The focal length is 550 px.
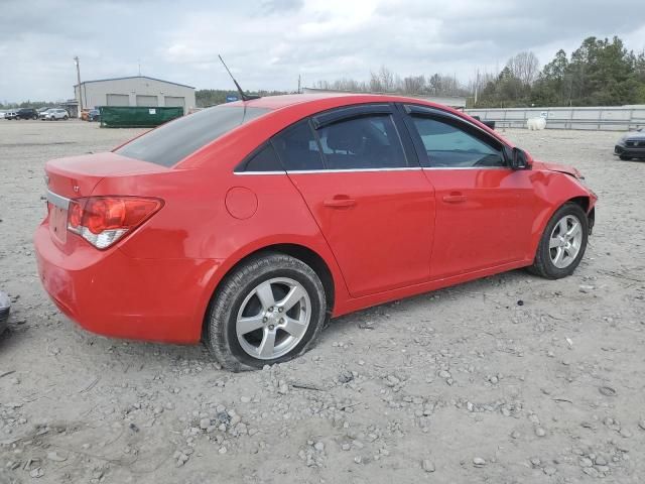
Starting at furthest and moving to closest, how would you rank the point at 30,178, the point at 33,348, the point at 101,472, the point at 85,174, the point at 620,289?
the point at 30,178 > the point at 620,289 > the point at 33,348 > the point at 85,174 > the point at 101,472

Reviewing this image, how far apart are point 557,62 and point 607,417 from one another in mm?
83097

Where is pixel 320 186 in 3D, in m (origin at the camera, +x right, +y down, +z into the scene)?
(-0.01, -0.34, 3.32)

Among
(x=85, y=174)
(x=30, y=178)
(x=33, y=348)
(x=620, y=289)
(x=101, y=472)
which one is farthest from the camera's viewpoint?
(x=30, y=178)

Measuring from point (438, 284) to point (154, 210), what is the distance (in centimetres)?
218

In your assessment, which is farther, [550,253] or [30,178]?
[30,178]

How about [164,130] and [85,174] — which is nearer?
[85,174]

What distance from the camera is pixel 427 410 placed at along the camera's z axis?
288 cm

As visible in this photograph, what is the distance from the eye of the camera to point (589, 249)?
5.89 metres

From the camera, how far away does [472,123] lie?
421cm

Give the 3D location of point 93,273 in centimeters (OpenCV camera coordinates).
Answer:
(-117, 16, 280)

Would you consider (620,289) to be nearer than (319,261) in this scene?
No

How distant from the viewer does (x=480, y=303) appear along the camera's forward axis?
4.38 metres

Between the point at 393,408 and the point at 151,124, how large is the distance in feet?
135

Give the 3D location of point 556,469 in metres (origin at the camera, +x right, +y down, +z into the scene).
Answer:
(1.04, 1.01, 2.44)

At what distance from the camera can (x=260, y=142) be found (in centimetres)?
320

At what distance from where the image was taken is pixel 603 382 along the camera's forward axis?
3.17 metres

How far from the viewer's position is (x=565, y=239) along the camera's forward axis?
16.0ft

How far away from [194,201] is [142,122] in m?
39.8

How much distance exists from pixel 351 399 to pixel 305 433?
38 centimetres

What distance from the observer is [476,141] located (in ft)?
13.8

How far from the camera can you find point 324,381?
317 centimetres

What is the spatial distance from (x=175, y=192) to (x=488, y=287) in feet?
9.66
